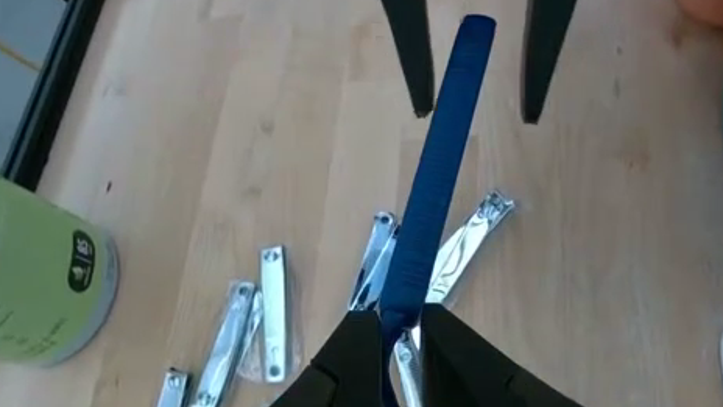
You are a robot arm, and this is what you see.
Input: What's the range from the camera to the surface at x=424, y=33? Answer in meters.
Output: ~0.134m
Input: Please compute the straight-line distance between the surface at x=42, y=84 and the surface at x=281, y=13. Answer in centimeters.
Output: ~21.5cm
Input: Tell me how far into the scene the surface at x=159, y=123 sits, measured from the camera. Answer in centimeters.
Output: ~39.4cm
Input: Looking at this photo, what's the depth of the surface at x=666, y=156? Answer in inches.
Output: ~10.9in
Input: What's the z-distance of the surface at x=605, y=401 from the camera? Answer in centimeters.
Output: ~23.7cm
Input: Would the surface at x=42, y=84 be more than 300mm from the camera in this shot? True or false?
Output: true
